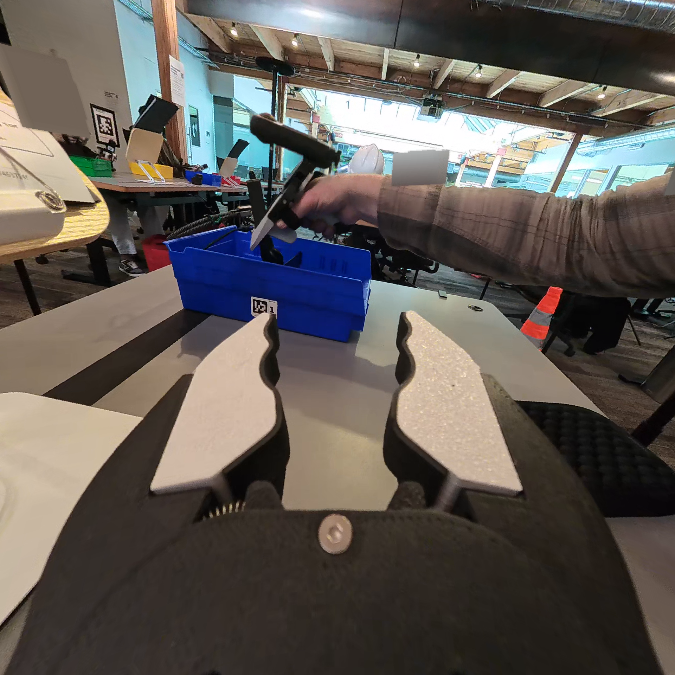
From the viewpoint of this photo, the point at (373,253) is 2601 mm away.
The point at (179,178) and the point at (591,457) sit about 3574 mm from each other.
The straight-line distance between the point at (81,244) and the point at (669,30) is 4835 mm.
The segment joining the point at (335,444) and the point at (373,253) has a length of 2517 mm.
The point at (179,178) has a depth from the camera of 2831 mm.
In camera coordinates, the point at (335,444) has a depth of 262 mm.
